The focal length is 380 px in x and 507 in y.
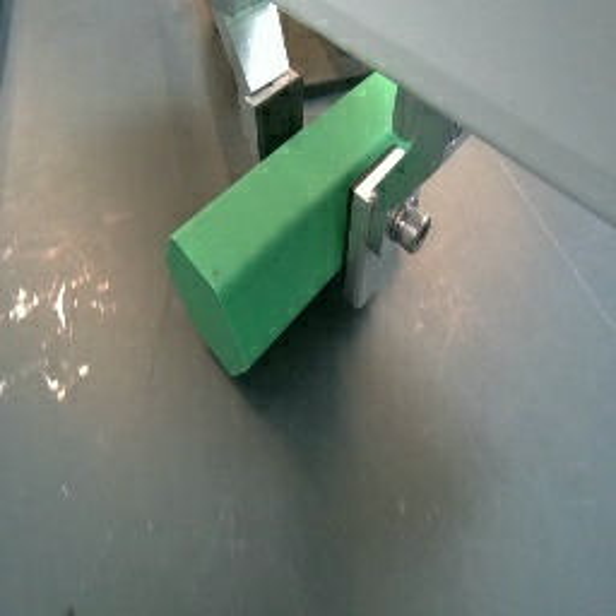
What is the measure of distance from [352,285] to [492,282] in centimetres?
6.2

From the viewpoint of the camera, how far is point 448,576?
0.356 feet

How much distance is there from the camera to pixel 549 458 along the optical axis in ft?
0.410

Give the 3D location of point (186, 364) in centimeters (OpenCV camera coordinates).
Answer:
(-4.1, 1.5, 13.4)

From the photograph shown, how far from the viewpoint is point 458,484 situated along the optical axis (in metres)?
0.120

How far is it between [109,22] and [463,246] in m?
0.232

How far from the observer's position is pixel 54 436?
0.398 feet

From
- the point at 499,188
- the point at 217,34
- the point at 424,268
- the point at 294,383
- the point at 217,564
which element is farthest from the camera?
the point at 217,34

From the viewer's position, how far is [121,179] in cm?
17.3

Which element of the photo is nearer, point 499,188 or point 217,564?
point 217,564

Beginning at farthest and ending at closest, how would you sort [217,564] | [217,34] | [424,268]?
[217,34] → [424,268] → [217,564]

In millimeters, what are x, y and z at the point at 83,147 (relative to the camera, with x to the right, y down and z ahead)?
(-106, -59, 182)

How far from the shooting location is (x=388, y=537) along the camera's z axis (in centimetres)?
11.2

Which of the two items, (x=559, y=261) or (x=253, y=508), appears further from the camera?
(x=559, y=261)

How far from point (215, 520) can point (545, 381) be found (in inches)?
4.78

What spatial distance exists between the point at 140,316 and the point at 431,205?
0.131 m

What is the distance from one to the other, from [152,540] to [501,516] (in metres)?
0.107

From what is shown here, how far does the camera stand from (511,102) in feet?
0.201

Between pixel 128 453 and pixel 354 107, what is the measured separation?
12.3 centimetres

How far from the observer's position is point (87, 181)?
172mm

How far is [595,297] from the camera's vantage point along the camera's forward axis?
0.155 m

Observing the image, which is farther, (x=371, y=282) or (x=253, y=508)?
(x=371, y=282)

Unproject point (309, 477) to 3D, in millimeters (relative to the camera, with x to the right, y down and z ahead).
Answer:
(3, 41, 119)
